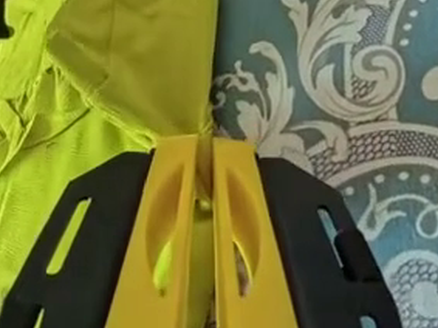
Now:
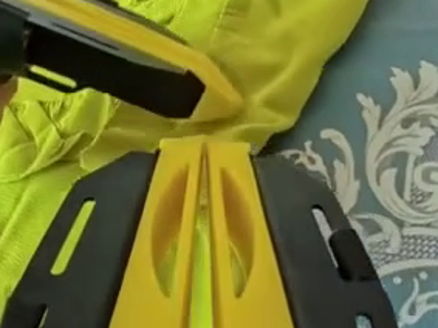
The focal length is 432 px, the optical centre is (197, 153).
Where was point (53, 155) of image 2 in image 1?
[19, 145]
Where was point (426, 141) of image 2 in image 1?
[363, 24]
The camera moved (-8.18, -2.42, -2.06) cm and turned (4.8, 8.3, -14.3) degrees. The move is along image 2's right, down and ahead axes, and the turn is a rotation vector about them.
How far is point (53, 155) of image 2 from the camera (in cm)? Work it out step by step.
In image 1: (19, 145)
Lens distortion: too large to triangulate
Depth by eye: about 36.2 cm
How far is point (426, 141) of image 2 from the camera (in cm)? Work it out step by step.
In image 1: (363, 24)
Lens distortion: too large to triangulate
Depth by eye: about 27.0 cm
